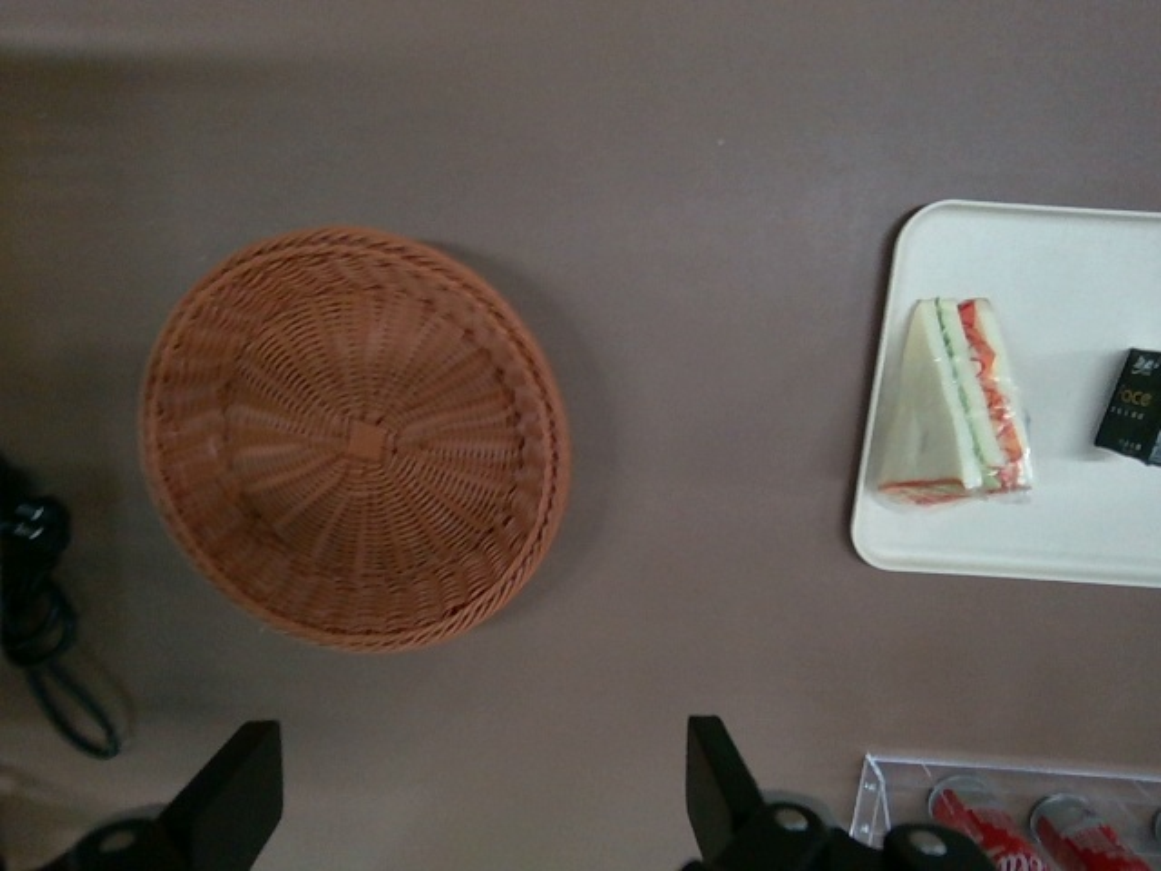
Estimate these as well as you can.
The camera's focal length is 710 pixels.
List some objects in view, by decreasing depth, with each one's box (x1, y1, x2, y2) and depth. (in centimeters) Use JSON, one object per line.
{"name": "red soda can", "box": [929, 775, 1049, 871], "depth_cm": 55.5}
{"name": "round wicker basket", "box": [141, 227, 570, 651], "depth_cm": 52.1}
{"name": "white tray", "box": [853, 201, 1161, 586], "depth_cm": 48.9}
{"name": "wrapped sandwich", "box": [880, 298, 1032, 504], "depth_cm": 44.2}

